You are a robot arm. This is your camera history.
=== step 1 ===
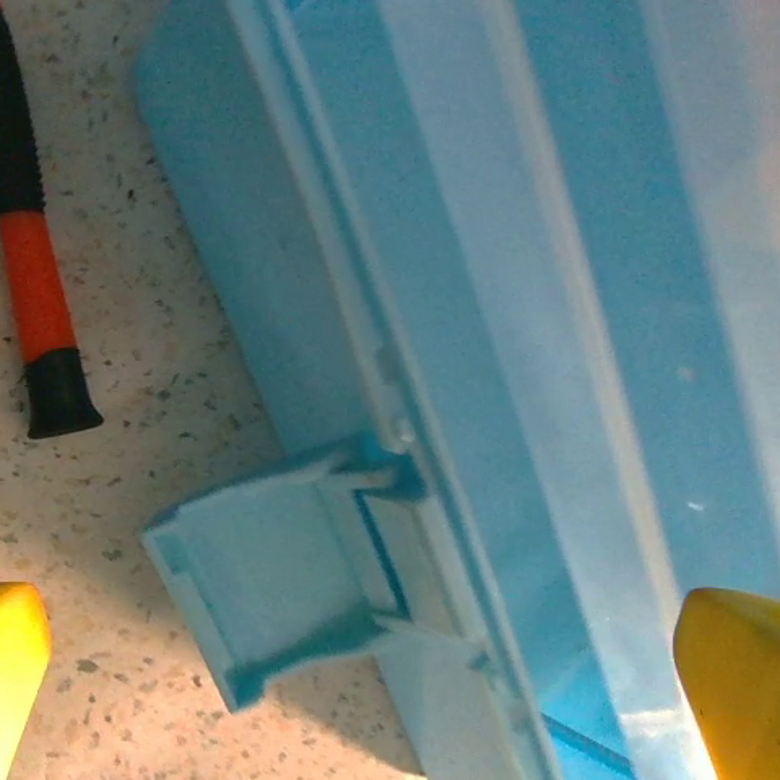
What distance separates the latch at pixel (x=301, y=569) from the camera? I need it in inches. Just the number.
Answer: 5.4
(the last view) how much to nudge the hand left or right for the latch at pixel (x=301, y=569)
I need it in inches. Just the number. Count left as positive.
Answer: 0.5
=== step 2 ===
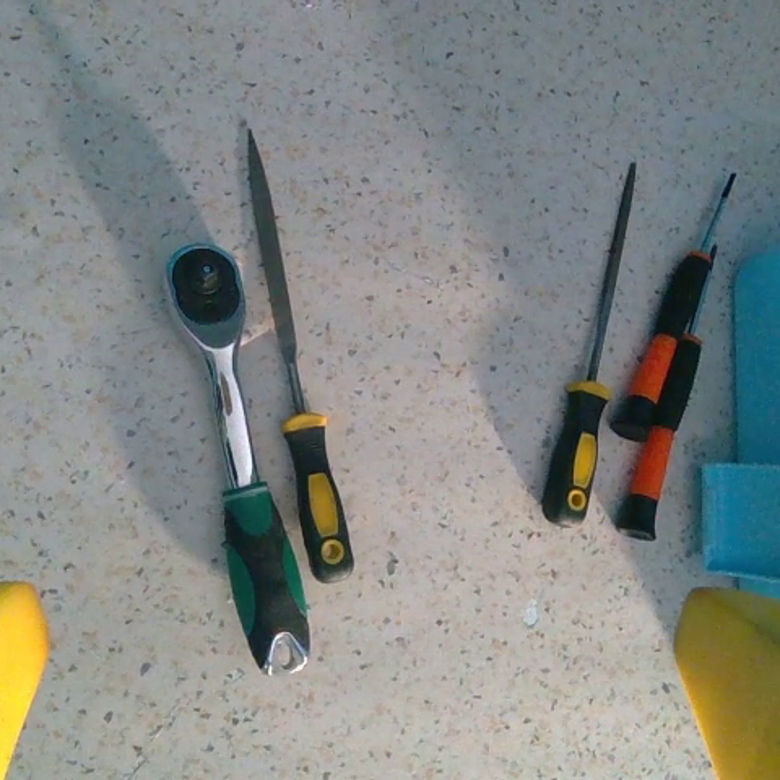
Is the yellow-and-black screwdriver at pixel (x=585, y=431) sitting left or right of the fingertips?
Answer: right
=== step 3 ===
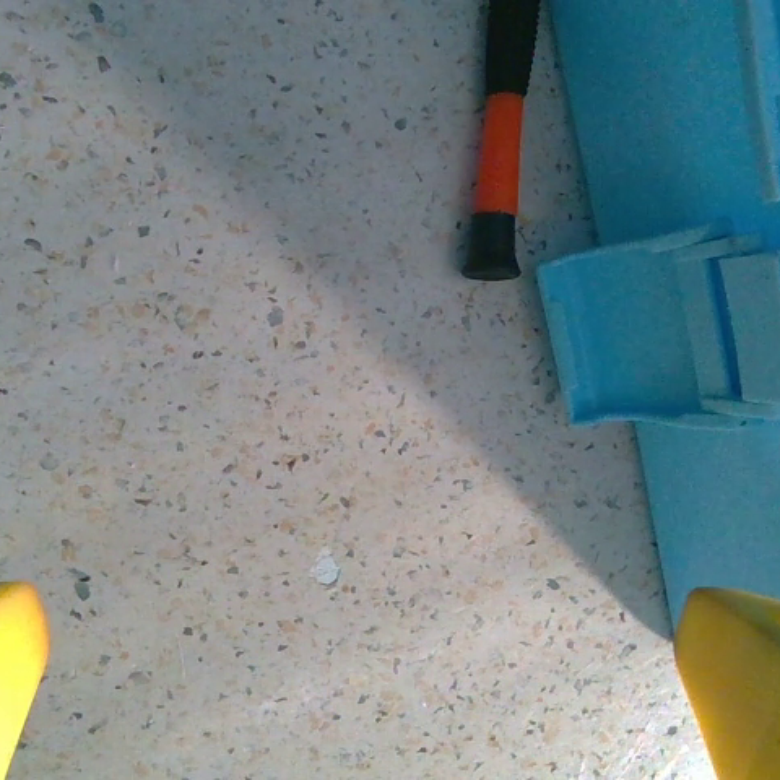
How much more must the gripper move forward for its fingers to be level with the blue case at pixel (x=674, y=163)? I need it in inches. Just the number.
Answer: 3.4
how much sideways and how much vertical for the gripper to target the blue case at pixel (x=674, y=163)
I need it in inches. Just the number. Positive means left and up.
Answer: [-2.9, 2.1]
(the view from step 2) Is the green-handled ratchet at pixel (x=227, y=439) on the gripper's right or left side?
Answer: left
